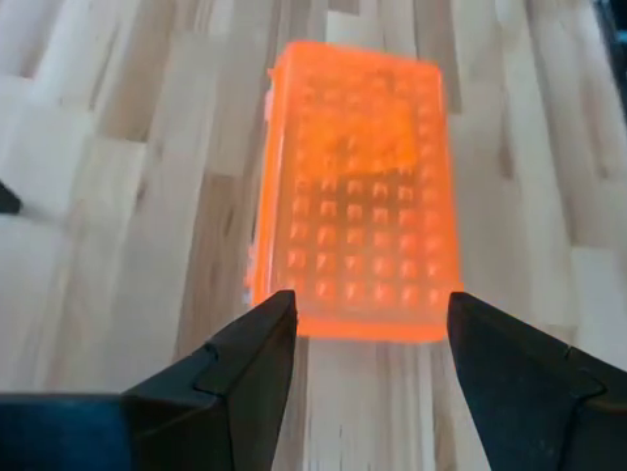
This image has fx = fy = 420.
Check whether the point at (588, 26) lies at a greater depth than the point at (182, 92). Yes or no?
yes
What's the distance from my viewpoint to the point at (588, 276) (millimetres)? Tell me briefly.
340 mm from the camera.
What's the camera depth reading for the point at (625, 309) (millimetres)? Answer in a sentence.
The camera is 334 mm from the point at (625, 309).
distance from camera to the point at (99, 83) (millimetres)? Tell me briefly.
Looks like 347 mm.
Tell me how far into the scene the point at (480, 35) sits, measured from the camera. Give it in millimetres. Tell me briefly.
Roughly 426 mm from the viewpoint.
